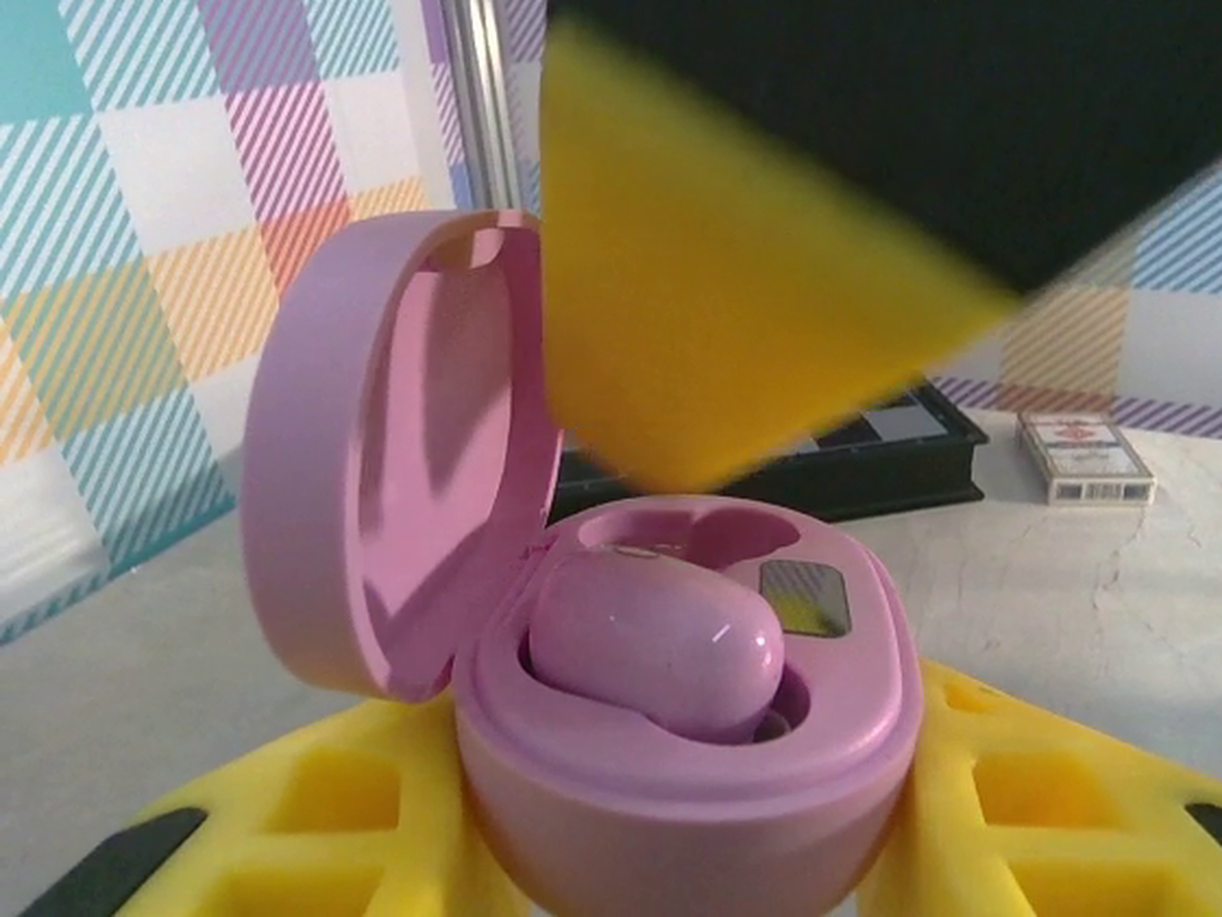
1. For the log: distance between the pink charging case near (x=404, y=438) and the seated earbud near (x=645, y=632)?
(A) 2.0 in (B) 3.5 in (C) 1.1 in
(C)
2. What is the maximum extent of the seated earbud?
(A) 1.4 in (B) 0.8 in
(B)
